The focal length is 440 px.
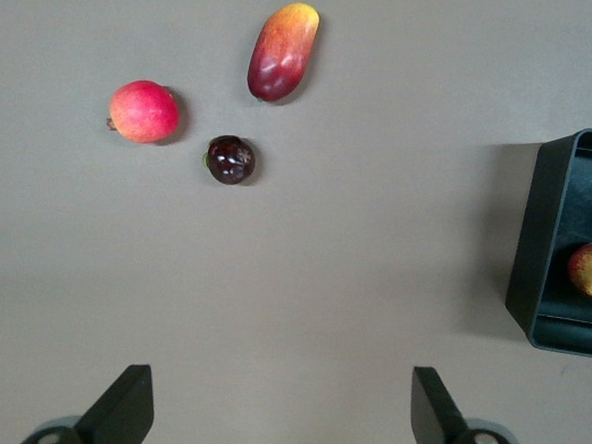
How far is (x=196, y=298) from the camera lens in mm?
619

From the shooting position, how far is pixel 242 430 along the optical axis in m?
0.643

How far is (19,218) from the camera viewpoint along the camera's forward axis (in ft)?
2.057

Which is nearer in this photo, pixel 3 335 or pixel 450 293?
pixel 450 293

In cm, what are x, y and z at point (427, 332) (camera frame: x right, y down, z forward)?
(17.9, 15.0, 59.1)

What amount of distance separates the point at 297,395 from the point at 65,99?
516 millimetres

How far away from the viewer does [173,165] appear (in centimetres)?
59.3

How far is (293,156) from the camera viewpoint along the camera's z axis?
1.881 feet

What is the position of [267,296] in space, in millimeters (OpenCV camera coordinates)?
(-39, 103, 607)

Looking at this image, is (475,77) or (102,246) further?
(102,246)

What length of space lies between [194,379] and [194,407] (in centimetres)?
4.3

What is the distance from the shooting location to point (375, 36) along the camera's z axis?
1.775ft

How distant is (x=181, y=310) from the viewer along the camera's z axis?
0.624 m

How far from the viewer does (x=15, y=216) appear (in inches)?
24.69

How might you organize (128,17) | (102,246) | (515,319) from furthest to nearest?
(102,246)
(128,17)
(515,319)

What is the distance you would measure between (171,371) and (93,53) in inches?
17.68

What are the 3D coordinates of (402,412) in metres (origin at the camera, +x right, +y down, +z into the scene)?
(0.151, 0.269, 0.613)

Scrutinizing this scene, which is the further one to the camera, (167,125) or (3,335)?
(3,335)

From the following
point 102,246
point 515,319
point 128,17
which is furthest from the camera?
point 102,246

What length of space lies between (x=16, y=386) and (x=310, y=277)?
1.575 feet

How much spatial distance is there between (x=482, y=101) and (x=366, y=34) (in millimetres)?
166

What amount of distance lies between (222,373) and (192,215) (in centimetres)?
23.0

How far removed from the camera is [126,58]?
577mm
